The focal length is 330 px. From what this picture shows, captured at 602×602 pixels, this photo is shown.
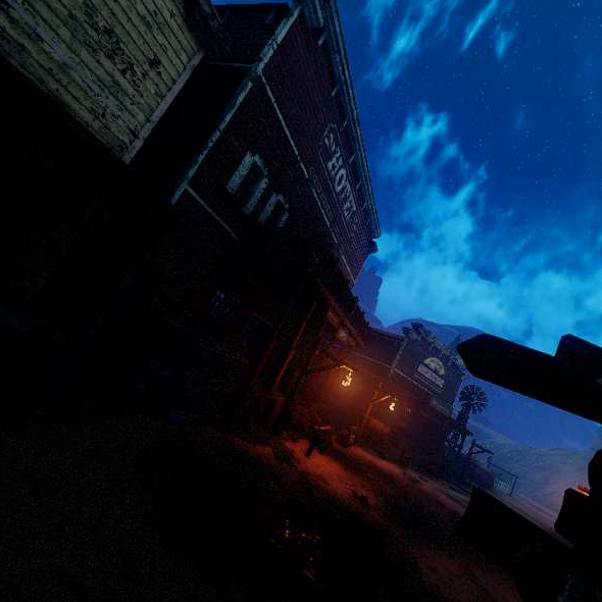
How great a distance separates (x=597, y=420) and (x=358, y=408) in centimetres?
1755

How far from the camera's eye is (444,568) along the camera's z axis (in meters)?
7.05

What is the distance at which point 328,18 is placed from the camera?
34.0 feet

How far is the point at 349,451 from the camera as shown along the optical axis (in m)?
14.4

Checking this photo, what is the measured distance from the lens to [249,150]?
32.5 feet

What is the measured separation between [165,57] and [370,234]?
56.9ft

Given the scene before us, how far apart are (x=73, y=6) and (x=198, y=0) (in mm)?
2468

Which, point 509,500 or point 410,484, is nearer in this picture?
point 410,484

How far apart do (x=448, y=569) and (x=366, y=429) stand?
32.8ft

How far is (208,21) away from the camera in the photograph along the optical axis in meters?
6.95

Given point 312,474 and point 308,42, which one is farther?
point 308,42

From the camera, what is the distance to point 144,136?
22.9 ft

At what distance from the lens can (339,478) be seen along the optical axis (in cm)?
963

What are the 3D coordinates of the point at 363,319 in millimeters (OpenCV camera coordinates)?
(3191, 935, 16560)

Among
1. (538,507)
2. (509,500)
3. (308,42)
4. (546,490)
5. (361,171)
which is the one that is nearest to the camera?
(308,42)

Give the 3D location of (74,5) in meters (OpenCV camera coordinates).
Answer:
(-3.71, -4.86, 5.30)

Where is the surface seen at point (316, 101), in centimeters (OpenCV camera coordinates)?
(58, -735, 1180)

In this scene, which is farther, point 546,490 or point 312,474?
point 546,490

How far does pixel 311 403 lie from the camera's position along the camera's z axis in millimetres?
14706

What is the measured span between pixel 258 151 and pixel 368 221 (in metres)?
12.3

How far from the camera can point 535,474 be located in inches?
2676

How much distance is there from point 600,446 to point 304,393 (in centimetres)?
10257

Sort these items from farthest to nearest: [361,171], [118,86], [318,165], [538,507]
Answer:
1. [538,507]
2. [361,171]
3. [318,165]
4. [118,86]
